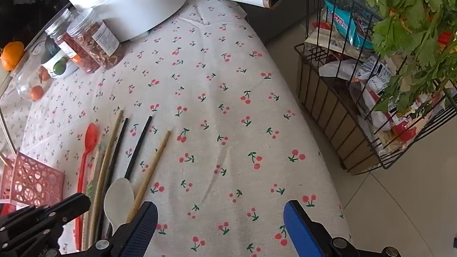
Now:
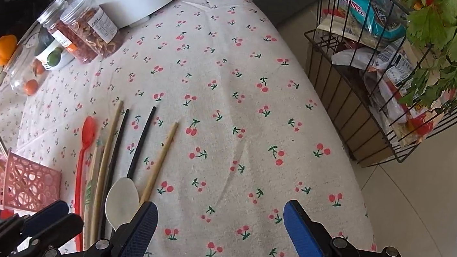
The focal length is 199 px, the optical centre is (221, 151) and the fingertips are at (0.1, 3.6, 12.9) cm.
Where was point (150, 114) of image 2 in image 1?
[146, 123]
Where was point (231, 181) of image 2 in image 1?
[214, 182]
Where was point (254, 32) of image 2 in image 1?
[242, 48]
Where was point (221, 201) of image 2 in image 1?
[205, 200]
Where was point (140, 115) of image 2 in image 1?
[137, 123]
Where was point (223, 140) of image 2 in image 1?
[208, 147]
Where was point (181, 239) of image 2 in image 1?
[169, 233]
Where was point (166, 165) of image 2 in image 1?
[159, 168]
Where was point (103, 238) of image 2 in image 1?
[101, 234]
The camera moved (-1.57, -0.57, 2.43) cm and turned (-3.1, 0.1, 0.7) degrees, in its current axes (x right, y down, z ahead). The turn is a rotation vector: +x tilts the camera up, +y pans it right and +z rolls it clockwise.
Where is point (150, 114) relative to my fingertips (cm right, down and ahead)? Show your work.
In image 1: (146, 123)
Lens distortion: small
Without the rotation = (146, 123) rotated by (3.1, -0.1, -0.7) degrees = (145, 113)
Shift in x = 145 − 150 = -5 px, too small to triangulate
Depth by eye ≈ 21.7 cm
Right of the camera ≈ -8.3 cm
Down from the camera ≈ -4.3 cm
From the fingertips = (right, down, depth) − fingertips = (-8.3, -4.3, 21.7) − (0.1, 3.6, 12.9) = (-8.4, -7.9, 8.8) cm
Between the fingers? no
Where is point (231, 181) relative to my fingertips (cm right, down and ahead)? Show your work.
In image 1: (214, 182)
Lens distortion: small
Without the rotation = (214, 182) rotated by (3.1, -0.1, -0.7) degrees = (214, 171)
Shift in x = 214 − 231 = -17 px
Pixels from centre = 214 − 221 = -7 px
Depth = (focal length × move right − pixels from centre × move ahead) / shift = (199 × (-1.57) − (-7) × 2.43) / (-17) = (-312.43 − (-17.01)) / (-17) = -295.42 / (-17) = 17.4 cm
Right of the camera = (x − centre x) × depth / focal length = (231 − 221) × 17.4 / 199 = 0.9 cm
Down from the camera = (y − centre y) × depth / focal length = (181 − 151) × 17.4 / 199 = 2.6 cm
From the fingertips = (right, down, depth) − fingertips = (0.9, 2.6, 17.4) − (0.1, 3.6, 12.9) = (0.8, -1.0, 4.5) cm
Between the fingers? no
